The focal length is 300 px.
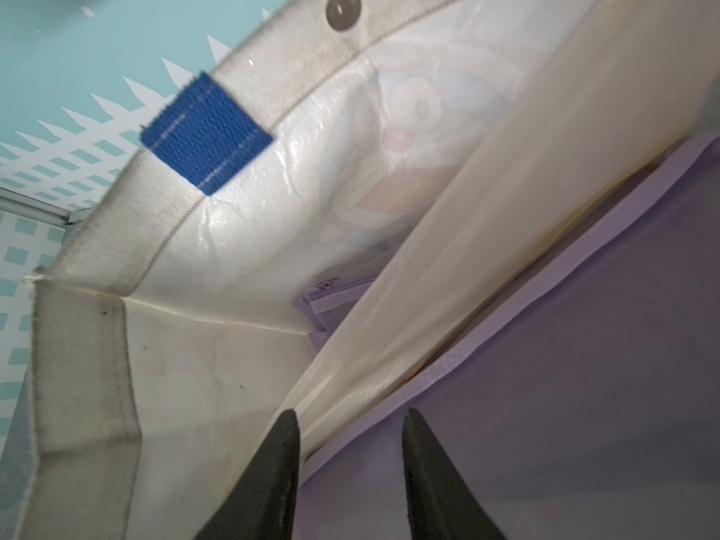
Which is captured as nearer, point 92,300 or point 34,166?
point 92,300

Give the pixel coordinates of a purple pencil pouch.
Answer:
(582,374)

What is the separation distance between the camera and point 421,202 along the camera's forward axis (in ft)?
0.687

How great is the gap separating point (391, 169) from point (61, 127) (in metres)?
0.474

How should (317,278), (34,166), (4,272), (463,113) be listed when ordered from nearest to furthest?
1. (463,113)
2. (317,278)
3. (34,166)
4. (4,272)

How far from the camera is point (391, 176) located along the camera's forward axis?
7.37 inches

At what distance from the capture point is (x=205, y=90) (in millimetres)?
117

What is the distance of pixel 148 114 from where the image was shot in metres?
0.354

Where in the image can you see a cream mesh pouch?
(465,234)

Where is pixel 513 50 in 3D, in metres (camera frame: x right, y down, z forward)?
(0.062, -0.083, 0.121)

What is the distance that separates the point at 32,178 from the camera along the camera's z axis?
0.514 m

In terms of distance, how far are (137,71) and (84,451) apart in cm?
34.5

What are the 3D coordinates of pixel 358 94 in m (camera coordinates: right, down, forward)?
(-0.001, -0.074, 0.135)

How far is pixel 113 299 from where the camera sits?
0.130 m

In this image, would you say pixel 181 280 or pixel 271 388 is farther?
pixel 271 388

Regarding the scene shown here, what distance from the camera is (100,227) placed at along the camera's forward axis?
12.0 cm

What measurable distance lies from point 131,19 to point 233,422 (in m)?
0.315

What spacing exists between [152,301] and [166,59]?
10.29 inches

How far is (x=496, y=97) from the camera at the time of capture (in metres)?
0.138
